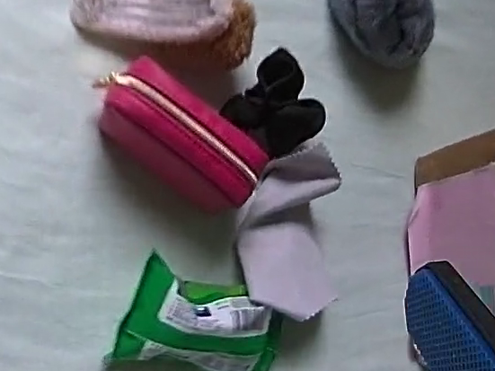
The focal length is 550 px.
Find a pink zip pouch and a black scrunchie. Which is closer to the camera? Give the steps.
Pink zip pouch: at (158, 121), depth ≈ 29.2 cm
Black scrunchie: at (268, 110), depth ≈ 35.2 cm
Compare the depths: 29.2 < 35.2
Closer: pink zip pouch
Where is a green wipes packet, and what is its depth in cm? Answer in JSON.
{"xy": [213, 328], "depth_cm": 28.9}
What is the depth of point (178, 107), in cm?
29.6
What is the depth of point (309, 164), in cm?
34.1
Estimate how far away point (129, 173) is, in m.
0.33
